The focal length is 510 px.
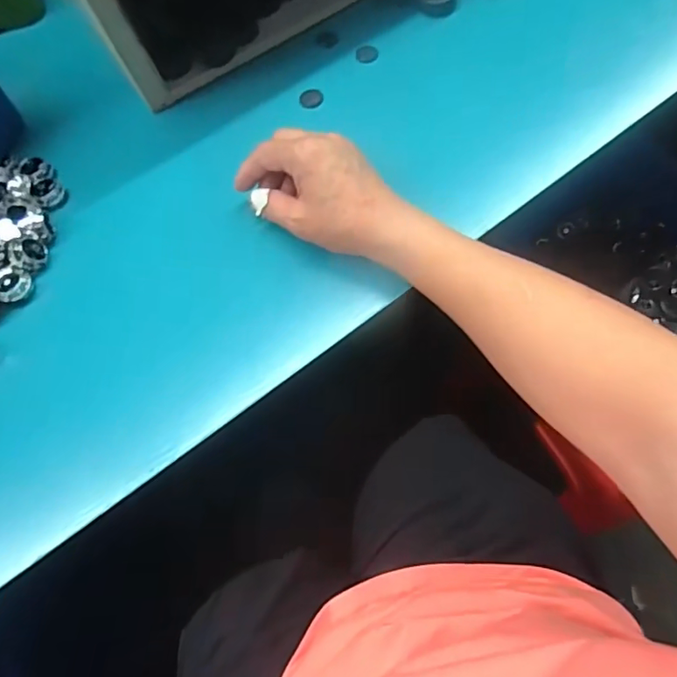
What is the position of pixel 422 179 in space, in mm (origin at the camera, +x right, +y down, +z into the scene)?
(81, -154, 480)

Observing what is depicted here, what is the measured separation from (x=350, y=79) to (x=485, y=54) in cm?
13.7

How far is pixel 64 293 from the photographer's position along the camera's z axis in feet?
1.37

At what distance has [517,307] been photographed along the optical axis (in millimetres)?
288

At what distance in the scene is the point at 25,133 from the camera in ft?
1.58

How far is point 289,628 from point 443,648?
0.496ft

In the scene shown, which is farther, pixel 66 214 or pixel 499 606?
pixel 66 214

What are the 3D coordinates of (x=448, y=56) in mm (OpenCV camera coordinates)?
(106, -272, 471)

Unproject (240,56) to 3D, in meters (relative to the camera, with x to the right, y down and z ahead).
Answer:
(-0.090, -0.261, 0.463)

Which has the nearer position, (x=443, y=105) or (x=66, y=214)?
(x=66, y=214)

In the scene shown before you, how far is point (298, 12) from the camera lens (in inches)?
19.42

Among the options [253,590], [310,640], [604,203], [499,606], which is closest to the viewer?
[499,606]

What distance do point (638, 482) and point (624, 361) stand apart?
0.06 metres

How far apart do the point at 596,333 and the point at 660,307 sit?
0.42 meters

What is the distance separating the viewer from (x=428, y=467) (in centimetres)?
45.2

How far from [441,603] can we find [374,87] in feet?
1.44

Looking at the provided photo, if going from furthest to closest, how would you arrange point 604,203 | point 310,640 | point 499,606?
point 604,203 → point 310,640 → point 499,606

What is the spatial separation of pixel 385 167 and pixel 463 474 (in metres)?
0.29

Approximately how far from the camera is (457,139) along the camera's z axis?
1.560ft

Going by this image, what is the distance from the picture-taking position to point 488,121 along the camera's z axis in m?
0.47

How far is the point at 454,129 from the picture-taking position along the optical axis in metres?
0.47

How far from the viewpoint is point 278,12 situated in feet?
1.62

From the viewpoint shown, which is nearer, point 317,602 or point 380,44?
point 317,602
